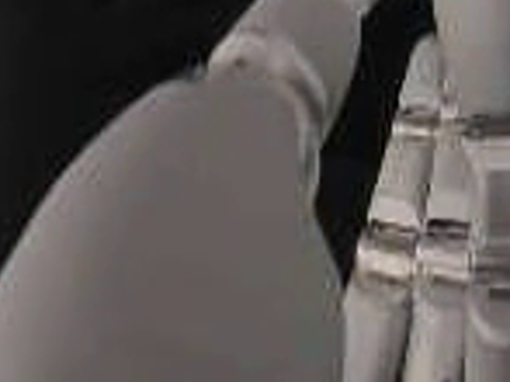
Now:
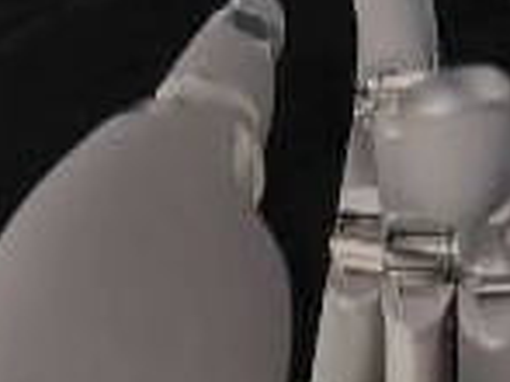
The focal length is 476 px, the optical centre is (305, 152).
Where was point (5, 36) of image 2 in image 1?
out of view
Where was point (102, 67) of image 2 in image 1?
out of view
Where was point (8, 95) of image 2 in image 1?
out of view
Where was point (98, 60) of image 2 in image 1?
out of view
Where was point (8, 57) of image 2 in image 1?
out of view
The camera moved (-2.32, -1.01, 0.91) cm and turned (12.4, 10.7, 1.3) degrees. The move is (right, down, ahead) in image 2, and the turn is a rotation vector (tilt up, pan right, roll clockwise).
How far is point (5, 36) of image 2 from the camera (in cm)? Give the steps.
Same point in image 1: out of view, so can't triangulate
Estimated depth ≈ 110.8 cm
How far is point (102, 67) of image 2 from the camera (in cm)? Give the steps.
Same point in image 1: out of view, so can't triangulate
Estimated depth ≈ 97.4 cm
